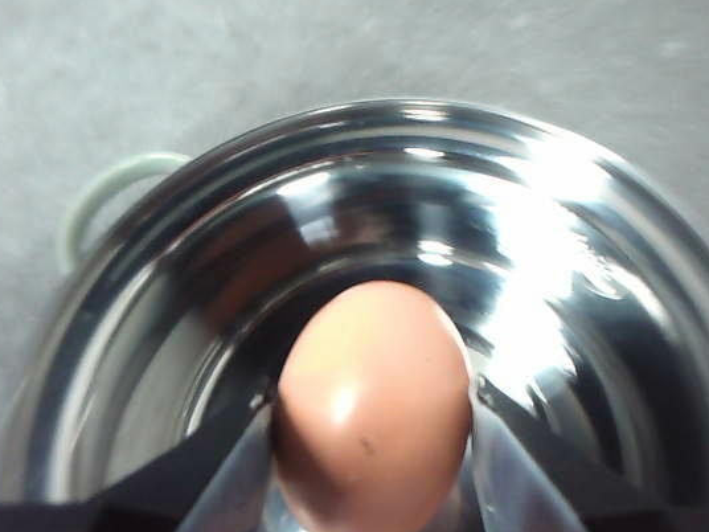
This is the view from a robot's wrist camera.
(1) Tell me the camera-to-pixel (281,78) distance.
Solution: 0.436m
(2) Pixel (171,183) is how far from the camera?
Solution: 0.213m
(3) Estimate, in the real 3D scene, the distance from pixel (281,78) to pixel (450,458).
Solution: 0.370m
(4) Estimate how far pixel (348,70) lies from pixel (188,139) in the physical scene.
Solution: 0.123m
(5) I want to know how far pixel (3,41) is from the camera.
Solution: 0.502m
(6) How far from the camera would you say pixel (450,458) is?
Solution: 0.117m
